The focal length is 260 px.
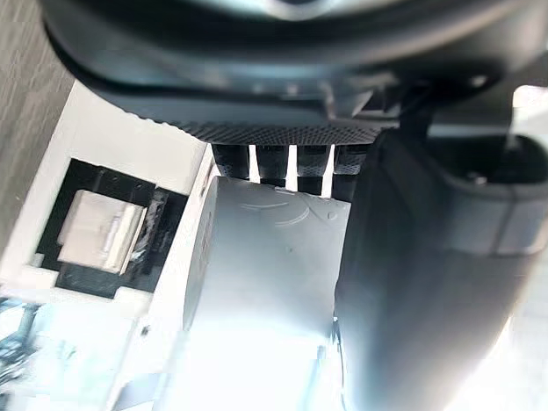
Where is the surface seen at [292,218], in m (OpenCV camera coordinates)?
(0.007, 0.005, 0.098)

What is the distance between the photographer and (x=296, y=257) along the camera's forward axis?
0.299 feet

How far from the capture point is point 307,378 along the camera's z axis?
0.130m

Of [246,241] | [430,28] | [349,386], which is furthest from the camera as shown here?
[246,241]

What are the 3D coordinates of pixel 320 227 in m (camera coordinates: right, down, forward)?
(0.017, 0.008, 0.098)

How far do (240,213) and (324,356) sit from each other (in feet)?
0.186

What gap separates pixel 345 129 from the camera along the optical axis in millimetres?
68

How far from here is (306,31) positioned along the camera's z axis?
42 mm

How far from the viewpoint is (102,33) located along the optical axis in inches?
1.80

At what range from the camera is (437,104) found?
0.046 meters

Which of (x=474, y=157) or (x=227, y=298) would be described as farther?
(x=227, y=298)

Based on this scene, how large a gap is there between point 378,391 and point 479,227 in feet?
0.155

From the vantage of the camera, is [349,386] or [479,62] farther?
[349,386]

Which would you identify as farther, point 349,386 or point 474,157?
point 349,386

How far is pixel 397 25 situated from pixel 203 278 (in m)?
0.081

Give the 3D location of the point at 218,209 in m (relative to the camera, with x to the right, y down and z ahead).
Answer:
(-0.020, 0.001, 0.094)

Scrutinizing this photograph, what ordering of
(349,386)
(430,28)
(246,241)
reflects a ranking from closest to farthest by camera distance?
(430,28)
(349,386)
(246,241)

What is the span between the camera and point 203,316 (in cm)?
8.4

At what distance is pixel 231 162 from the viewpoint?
0.398ft

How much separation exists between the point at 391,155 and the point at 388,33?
2.0cm

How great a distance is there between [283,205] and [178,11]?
0.222 ft

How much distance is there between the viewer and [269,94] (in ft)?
0.172

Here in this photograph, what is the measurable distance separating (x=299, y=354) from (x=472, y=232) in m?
0.070
